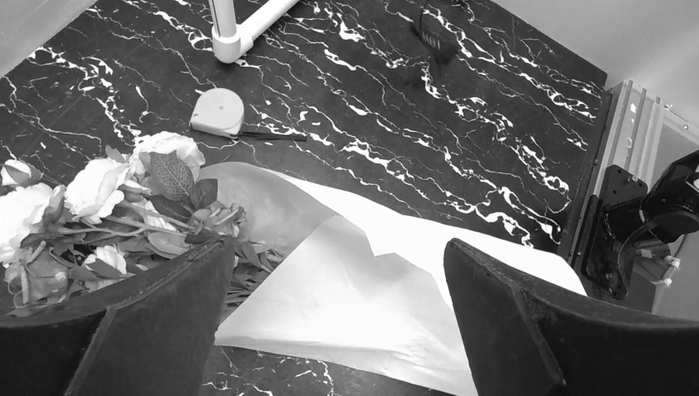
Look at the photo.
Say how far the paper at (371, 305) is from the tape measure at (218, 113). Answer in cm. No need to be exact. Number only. 28
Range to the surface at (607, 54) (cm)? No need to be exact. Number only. 61
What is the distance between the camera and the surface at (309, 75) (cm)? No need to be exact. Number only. 49
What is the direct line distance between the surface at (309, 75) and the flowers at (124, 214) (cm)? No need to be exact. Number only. 29
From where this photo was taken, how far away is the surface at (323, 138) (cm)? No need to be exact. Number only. 47
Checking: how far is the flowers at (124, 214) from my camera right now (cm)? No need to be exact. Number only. 34
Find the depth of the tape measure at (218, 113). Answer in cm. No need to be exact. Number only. 42
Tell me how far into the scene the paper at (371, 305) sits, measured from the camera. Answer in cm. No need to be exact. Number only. 37
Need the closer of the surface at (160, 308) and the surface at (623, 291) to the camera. surface at (160, 308)
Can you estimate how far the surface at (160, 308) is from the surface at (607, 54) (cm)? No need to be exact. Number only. 78
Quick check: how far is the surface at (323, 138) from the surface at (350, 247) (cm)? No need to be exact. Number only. 15
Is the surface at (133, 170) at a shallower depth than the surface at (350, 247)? yep
